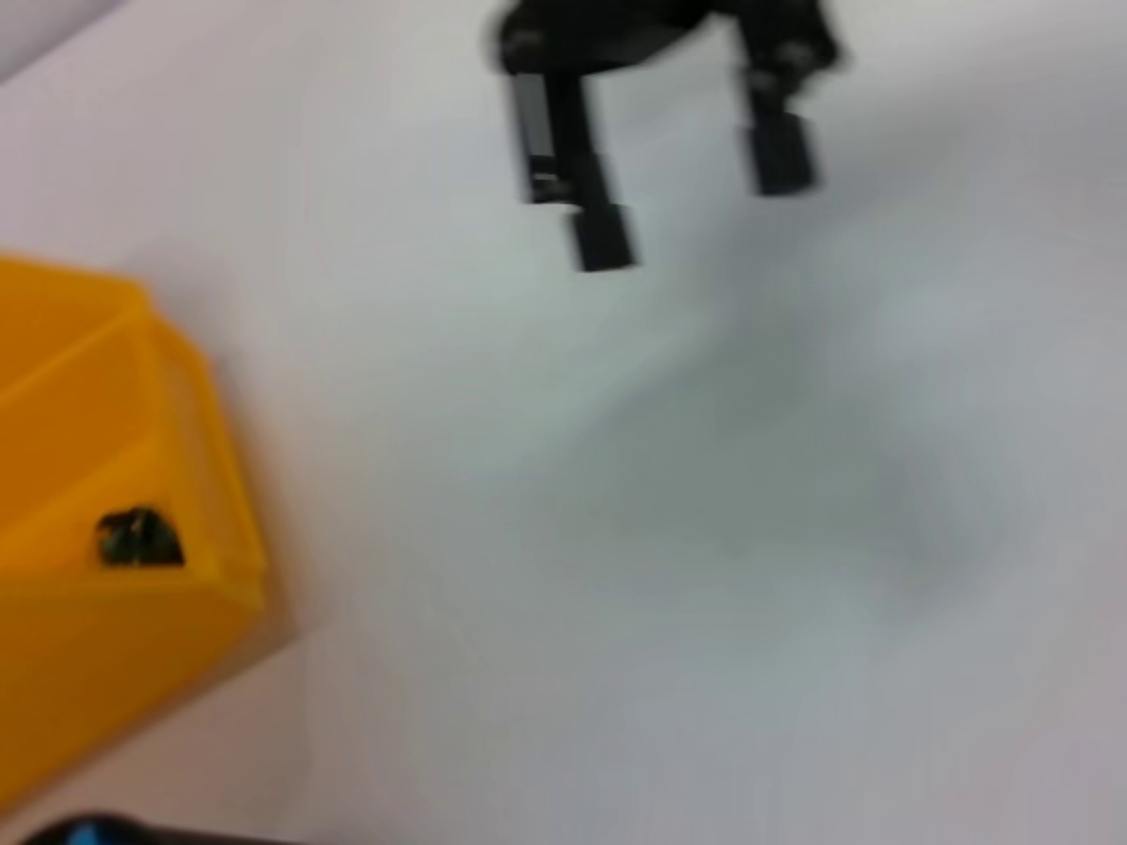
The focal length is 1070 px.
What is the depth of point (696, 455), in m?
0.361
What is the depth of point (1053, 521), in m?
0.309
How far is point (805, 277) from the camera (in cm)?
37.7
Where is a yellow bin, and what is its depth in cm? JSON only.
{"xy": [111, 423], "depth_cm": 44.0}
